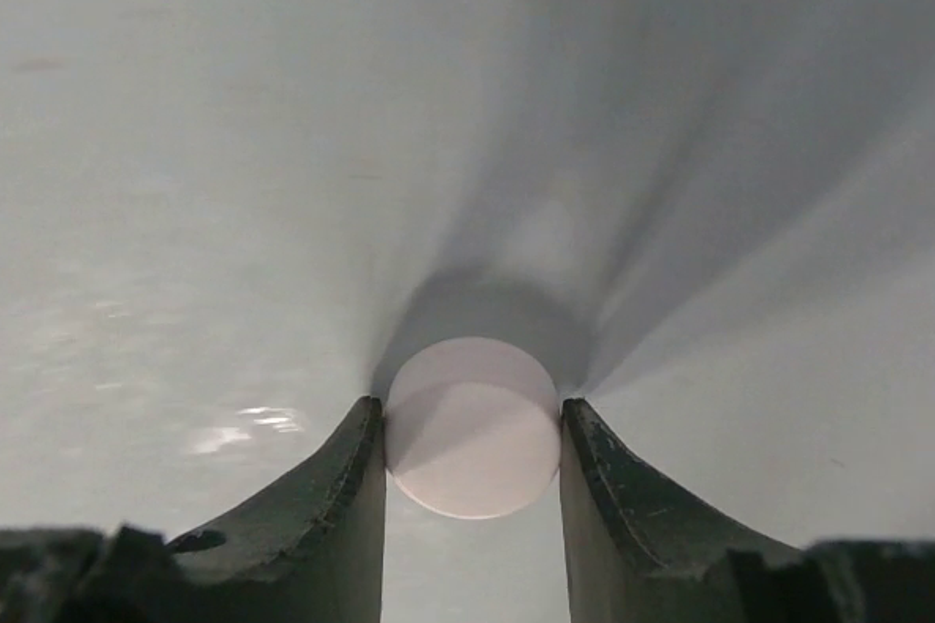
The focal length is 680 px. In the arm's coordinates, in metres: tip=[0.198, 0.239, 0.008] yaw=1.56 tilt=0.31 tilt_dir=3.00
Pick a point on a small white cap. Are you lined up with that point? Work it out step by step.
Small white cap: pixel (472, 401)
Going straight down, the gripper lands at: (476, 413)
Offset right in the picture: about -0.001 m
Offset up in the picture: about 0.013 m
Picture right, in the arm's axes = (cos(yaw), sin(yaw)) = (cos(1.56), sin(1.56)) = (0.011, 1.000)
Picture up, in the arm's axes = (-sin(yaw), cos(yaw)) = (-1.000, 0.011)
Move = offset right * picture right + offset up * picture up = -0.001 * (0.011, 1.000) + 0.013 * (-1.000, 0.011) = (-0.013, -0.001) m
Goal = tip + move = (0.198, 0.239) + (-0.013, -0.001) = (0.185, 0.238) m
Length of the move = sqrt((-0.013)^2 + (-0.001)^2) = 0.013 m
Lined up (within 0.02 m)? 0.013 < 0.02, so yes
